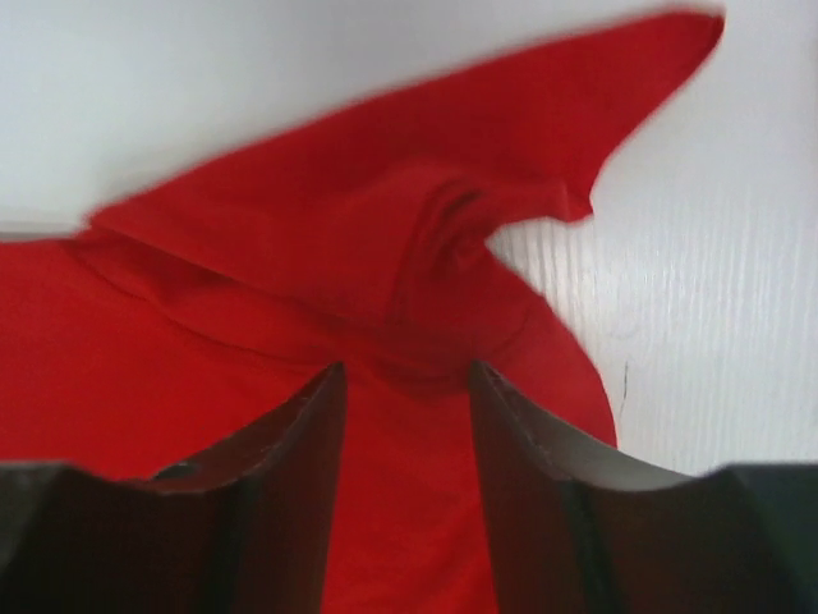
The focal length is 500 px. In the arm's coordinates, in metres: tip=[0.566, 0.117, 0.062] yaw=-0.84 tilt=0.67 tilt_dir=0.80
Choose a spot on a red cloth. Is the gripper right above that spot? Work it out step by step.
Red cloth: at (325, 243)
Going straight down, the gripper lands at: (410, 349)
Offset right in the image ≈ -0.028 m
Offset up in the image ≈ 0.037 m
Image right, in the arm's axes = (cos(yaw), sin(yaw)) = (cos(-0.84), sin(-0.84)) = (0.667, -0.745)
Image up, in the arm's axes = (-sin(yaw), cos(yaw)) = (0.745, 0.667)
Move = offset right * image right + offset up * image up = -0.028 * (0.667, -0.745) + 0.037 * (0.745, 0.667) = (0.009, 0.046) m
Target = tip + move = (0.566, 0.117) + (0.009, 0.046) = (0.575, 0.163) m
Distance to move = sqrt(0.009^2 + 0.046^2) = 0.047 m
Lined up (within 0.02 m)? 0.047 >= 0.02, so no
